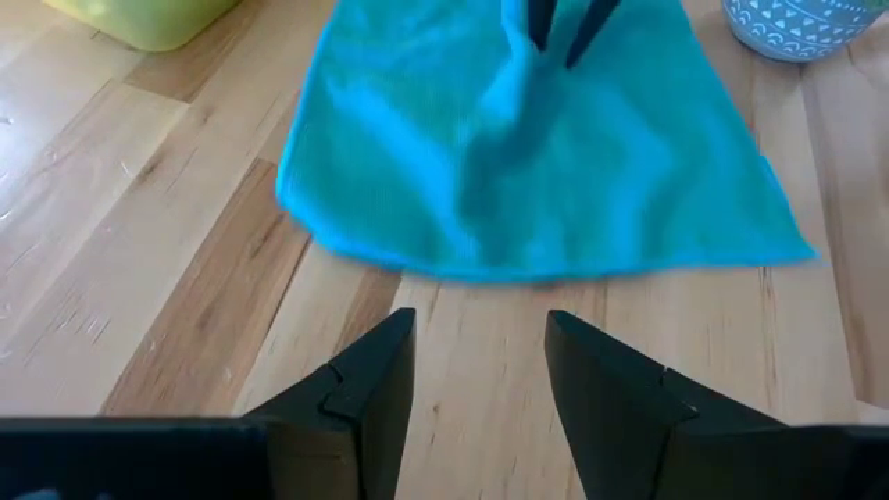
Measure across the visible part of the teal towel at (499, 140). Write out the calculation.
True span: about 26.5 cm
Opposite edges: (289, 140), (752, 140)
Span in the image = 752 - 289 = 463 px
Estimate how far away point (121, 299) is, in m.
0.178
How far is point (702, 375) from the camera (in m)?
0.201
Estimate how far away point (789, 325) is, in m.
0.220
